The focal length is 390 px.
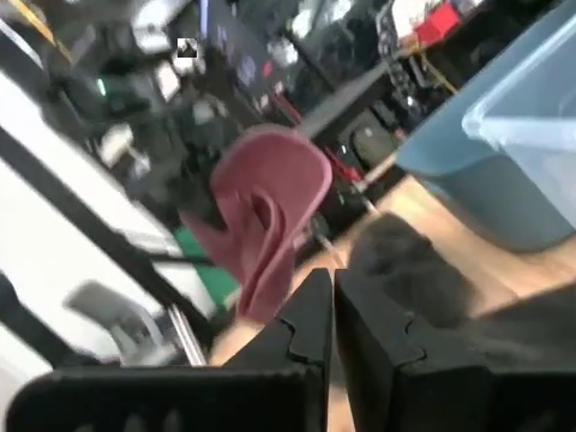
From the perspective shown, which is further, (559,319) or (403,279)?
(403,279)

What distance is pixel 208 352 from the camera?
0.772 metres

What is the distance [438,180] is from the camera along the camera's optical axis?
334mm

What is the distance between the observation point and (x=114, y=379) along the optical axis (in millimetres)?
35

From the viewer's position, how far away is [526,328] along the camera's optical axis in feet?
0.891

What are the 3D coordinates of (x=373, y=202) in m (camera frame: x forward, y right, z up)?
(0.750, 0.167, 0.027)

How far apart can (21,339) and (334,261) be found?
0.645 metres

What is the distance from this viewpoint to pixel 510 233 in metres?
0.343

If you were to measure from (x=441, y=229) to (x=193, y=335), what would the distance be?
1.697 feet

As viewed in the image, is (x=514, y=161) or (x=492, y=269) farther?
(x=492, y=269)

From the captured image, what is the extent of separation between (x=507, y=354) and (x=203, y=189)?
352mm

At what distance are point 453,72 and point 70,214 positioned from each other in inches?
102.98

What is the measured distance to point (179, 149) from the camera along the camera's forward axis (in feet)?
1.499

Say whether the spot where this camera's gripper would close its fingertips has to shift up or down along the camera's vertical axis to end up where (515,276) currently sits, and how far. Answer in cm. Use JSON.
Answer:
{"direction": "down", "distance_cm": 3.6}

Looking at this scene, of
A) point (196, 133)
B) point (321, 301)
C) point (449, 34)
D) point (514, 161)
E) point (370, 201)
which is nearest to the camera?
point (321, 301)

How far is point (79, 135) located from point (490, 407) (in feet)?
1.472

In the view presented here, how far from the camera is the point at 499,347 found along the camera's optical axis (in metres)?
0.277

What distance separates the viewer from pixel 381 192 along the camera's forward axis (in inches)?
29.44

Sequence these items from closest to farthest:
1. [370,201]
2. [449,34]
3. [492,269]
[492,269]
[370,201]
[449,34]

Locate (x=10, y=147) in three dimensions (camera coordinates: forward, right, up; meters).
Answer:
(0.696, -0.490, 0.122)

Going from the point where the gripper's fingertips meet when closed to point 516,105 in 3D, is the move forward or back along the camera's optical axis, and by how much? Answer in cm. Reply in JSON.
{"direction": "forward", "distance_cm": 16.7}

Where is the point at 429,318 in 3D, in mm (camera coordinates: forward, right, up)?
(363, 134, -97)

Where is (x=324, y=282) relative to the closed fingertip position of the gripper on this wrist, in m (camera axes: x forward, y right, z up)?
(-0.016, -0.005, 0.003)

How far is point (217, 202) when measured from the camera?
18.79 inches

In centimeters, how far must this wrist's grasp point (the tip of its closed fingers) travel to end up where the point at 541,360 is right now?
22.1

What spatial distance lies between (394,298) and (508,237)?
12.0 centimetres
